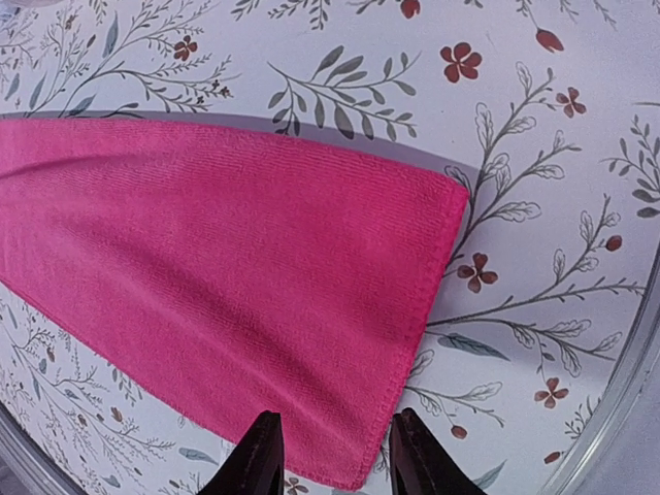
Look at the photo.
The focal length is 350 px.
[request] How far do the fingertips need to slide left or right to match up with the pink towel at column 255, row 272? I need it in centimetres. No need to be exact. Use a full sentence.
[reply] I need to move sideways to line up with the pink towel at column 255, row 272, and the move is 3 centimetres left.
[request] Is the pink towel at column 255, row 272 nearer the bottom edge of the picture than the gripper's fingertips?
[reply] No.
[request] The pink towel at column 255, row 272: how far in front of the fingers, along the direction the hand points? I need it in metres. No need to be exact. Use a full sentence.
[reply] Measured along the approach axis, the fingertips are short of the pink towel at column 255, row 272 by 0.06 metres.
